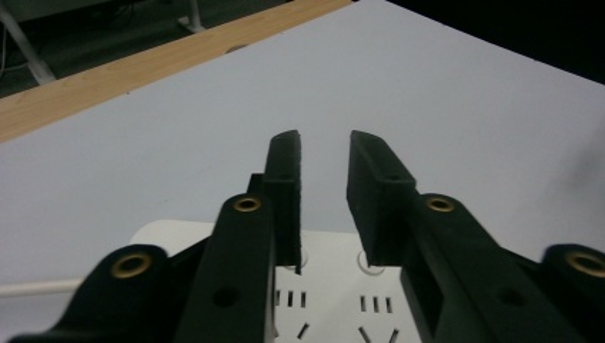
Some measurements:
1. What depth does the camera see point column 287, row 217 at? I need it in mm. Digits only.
83
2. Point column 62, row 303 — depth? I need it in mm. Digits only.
174
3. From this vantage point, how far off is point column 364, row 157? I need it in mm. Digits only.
93
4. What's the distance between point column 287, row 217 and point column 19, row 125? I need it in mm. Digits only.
327
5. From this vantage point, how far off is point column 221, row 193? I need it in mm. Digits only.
231
